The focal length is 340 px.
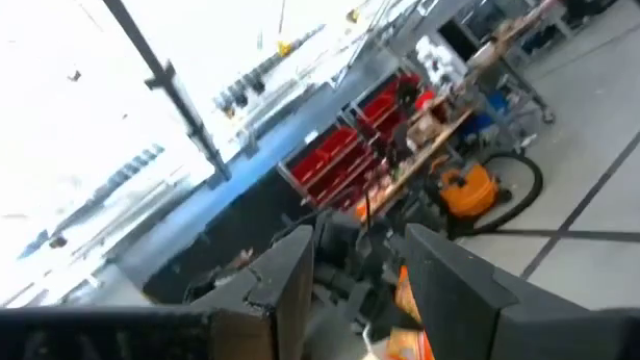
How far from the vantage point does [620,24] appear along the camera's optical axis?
169.08 inches

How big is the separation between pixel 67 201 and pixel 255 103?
242.4 centimetres

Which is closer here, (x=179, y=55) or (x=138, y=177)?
(x=179, y=55)

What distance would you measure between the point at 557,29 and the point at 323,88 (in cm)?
416.2

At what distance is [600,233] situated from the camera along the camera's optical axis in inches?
71.62

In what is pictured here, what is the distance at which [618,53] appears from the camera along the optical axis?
3.640 metres

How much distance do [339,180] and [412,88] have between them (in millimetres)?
1683

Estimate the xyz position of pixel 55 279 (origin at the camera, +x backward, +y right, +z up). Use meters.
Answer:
(-4.039, -3.162, -1.189)

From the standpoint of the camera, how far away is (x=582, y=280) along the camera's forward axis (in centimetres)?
165.9

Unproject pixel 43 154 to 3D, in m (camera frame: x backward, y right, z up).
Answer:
(-3.136, -2.569, 0.237)

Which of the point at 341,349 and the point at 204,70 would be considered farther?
the point at 204,70

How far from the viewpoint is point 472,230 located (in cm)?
284.2

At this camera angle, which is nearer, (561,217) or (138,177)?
(561,217)

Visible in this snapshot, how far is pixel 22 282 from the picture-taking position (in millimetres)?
3819

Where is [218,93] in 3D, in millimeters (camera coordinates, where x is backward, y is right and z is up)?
(-4192, -1263, 1078)

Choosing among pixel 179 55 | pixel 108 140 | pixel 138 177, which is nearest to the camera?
pixel 179 55

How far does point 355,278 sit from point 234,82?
4.033 meters

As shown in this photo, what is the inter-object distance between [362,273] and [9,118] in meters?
3.241

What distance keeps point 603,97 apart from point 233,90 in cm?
389.1

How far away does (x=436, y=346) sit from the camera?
0.271 feet

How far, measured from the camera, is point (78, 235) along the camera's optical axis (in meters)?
4.071

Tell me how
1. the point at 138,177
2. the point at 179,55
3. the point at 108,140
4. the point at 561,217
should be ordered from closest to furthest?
the point at 561,217 < the point at 179,55 < the point at 108,140 < the point at 138,177

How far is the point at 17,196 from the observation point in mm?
3279
